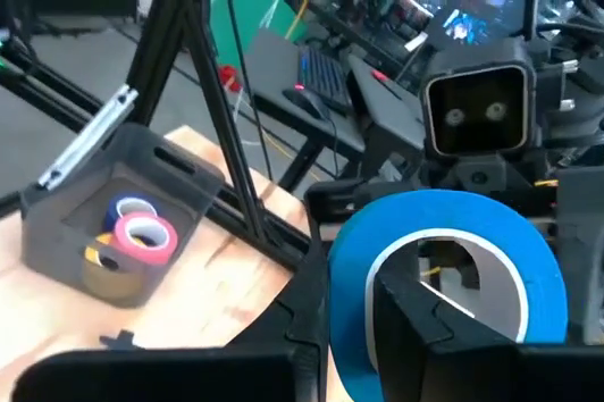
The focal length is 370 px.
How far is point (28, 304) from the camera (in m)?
0.315
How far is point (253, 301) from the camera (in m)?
0.454
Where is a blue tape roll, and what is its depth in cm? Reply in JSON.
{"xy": [405, 214], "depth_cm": 9.3}
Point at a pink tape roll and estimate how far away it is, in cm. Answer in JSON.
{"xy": [143, 227], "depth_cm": 38.1}
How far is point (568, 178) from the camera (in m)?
0.146
